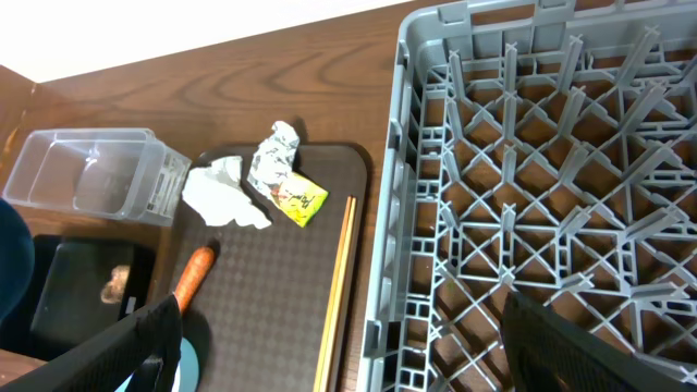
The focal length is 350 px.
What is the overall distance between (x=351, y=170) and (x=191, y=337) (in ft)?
1.02

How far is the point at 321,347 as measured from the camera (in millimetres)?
403

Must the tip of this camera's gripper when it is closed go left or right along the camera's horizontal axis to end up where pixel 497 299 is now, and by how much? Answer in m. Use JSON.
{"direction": "right", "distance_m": 0.151}

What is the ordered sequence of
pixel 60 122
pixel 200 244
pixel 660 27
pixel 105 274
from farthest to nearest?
pixel 60 122
pixel 105 274
pixel 200 244
pixel 660 27

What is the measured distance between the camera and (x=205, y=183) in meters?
0.52

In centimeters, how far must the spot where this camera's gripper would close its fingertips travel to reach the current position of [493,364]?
31.0

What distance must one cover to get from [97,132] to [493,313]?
61.6cm

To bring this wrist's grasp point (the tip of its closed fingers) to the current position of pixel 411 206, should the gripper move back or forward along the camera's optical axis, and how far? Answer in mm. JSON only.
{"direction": "forward", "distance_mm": 296}

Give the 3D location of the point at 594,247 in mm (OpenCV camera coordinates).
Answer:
(234, 50, 329)

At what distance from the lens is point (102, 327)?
0.54m

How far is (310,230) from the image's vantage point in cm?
45.6

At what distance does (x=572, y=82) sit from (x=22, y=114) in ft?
3.75

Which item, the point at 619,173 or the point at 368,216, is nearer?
the point at 619,173

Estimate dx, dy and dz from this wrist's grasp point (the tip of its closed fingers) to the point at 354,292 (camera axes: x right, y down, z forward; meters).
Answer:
(0.011, 0.080, 0.318)

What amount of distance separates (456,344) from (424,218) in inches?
5.34

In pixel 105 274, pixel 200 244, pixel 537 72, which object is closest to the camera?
pixel 537 72

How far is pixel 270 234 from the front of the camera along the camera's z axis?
0.48 metres

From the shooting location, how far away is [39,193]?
24.69 inches

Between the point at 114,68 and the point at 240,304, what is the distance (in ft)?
2.06

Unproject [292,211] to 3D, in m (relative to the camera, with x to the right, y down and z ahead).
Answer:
(-0.069, 0.023, 0.467)

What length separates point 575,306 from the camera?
0.32 metres

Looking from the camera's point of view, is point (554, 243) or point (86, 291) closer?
point (554, 243)

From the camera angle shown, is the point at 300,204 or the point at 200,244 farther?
the point at 200,244

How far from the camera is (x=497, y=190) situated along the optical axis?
0.38 metres

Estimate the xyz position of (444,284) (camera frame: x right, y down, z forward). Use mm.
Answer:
(106, 96, 373)

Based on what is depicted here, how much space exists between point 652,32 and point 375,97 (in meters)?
0.29

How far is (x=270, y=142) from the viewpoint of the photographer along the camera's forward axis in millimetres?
493
